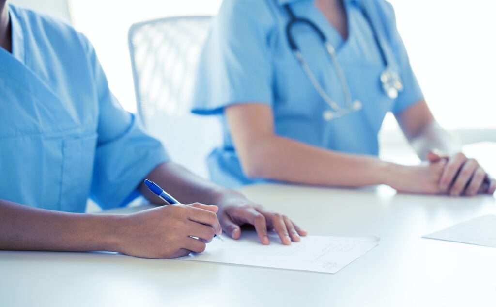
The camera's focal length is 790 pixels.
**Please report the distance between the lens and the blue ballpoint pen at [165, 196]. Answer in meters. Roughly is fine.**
Around 1.12 meters

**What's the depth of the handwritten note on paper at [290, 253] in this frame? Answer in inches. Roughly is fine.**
Around 43 inches

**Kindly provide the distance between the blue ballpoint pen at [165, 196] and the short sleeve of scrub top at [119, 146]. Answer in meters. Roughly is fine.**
Around 0.33 meters

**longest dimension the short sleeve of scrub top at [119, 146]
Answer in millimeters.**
Around 313 millimeters

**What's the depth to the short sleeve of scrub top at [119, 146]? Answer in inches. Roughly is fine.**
Around 56 inches

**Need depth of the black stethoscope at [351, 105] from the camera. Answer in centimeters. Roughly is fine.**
Around 169 centimeters

